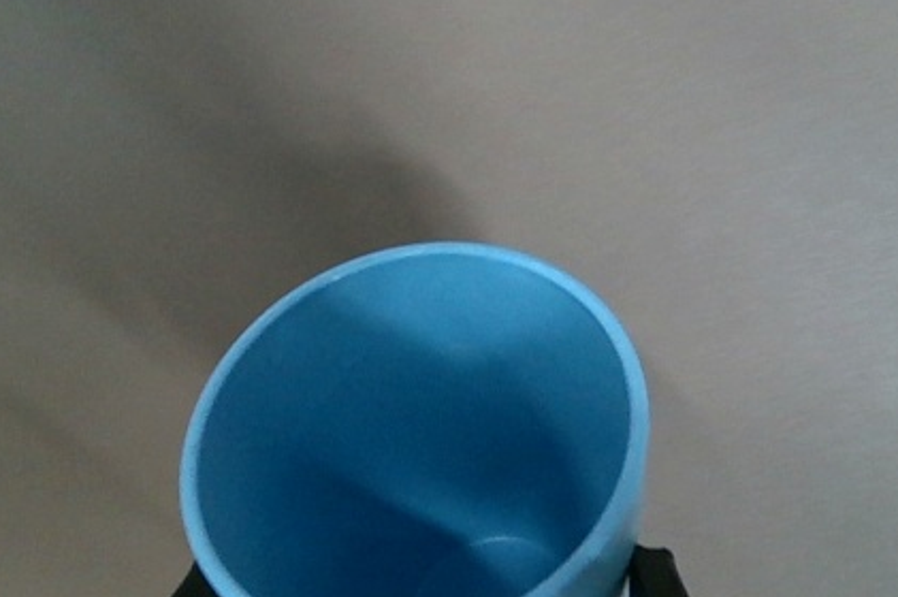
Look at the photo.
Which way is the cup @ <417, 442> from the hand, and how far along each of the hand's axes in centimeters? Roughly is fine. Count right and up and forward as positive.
(+0, +2, +2)
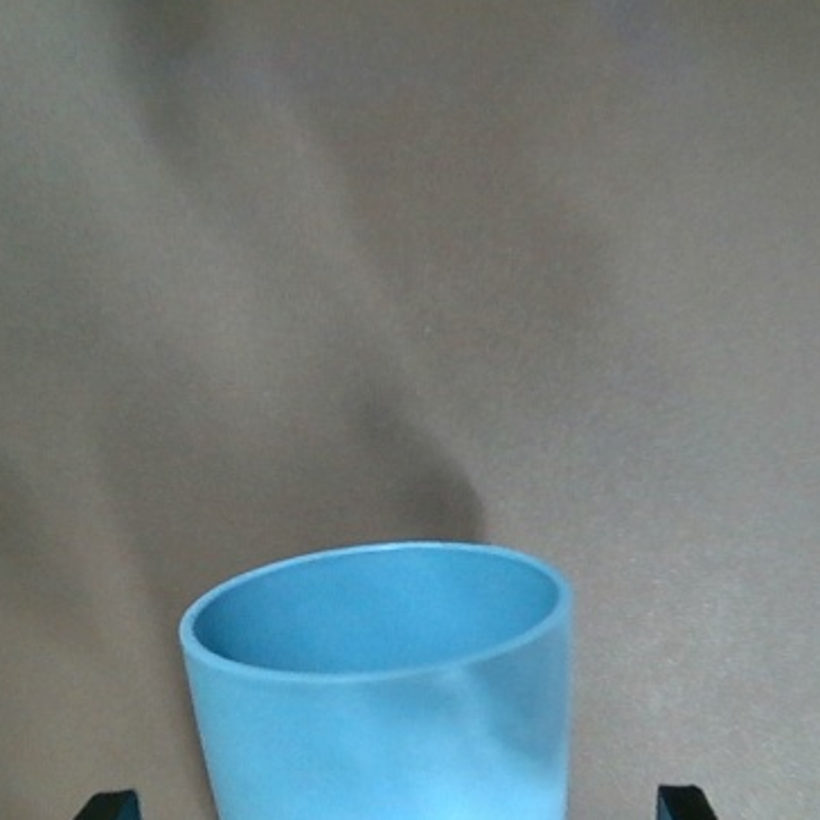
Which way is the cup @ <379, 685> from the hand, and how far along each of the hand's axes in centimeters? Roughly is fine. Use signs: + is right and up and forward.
(+0, +3, -2)
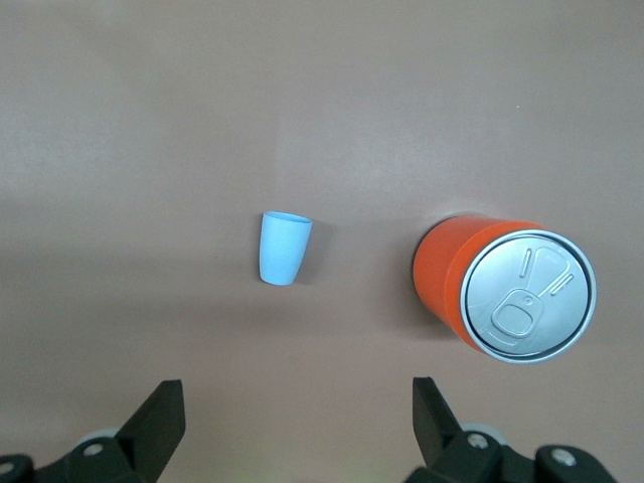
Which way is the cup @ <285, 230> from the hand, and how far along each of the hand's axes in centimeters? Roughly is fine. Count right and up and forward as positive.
(-4, +3, +43)
